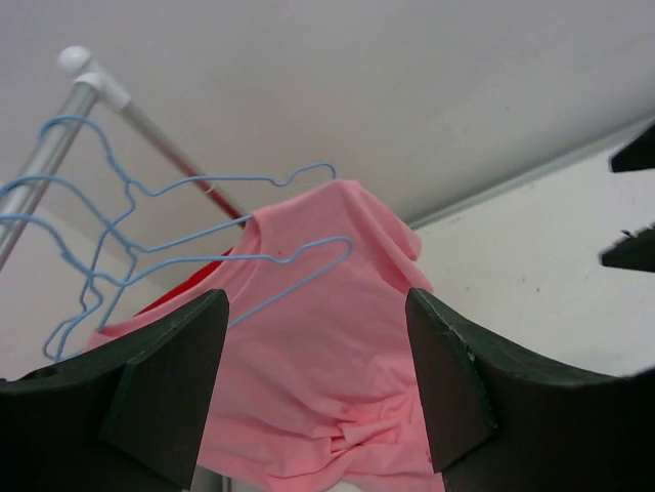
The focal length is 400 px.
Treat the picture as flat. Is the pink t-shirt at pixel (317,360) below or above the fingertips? The pink t-shirt at pixel (317,360) appears below the fingertips in the picture.
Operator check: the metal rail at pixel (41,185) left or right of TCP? From what I can see, left.
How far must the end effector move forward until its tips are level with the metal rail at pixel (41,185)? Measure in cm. Roughly 13.8 cm ahead of the tips.
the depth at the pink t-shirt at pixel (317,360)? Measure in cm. I'd estimate 53.6 cm.
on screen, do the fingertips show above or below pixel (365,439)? In the photo, the fingertips are above pixel (365,439).
